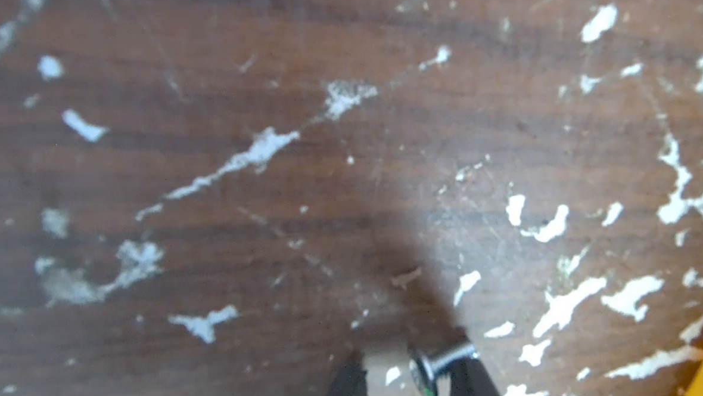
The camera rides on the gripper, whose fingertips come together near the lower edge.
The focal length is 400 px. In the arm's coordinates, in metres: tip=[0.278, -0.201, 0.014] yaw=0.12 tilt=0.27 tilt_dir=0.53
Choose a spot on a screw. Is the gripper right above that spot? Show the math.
Screw: at (428, 368)
Where the gripper would land: (399, 368)
Gap right in the picture: about 0.006 m
Gap up in the picture: about 0.003 m
Picture right, in the arm's axes = (cos(yaw), sin(yaw)) = (cos(0.12), sin(0.12)) = (0.993, 0.120)
Picture up, in the arm's axes = (-sin(yaw), cos(yaw)) = (-0.120, 0.993)
Move = gap right * picture right + gap up * picture up = 0.006 * (0.993, 0.120) + 0.003 * (-0.120, 0.993) = (0.006, 0.004) m
Goal = tip + move = (0.278, -0.201) + (0.006, 0.004) = (0.284, -0.197) m
Distance to move = sqrt(0.006^2 + 0.004^2) = 0.007 m
Lined up (within 0.02 m)? 0.007 < 0.02, so yes
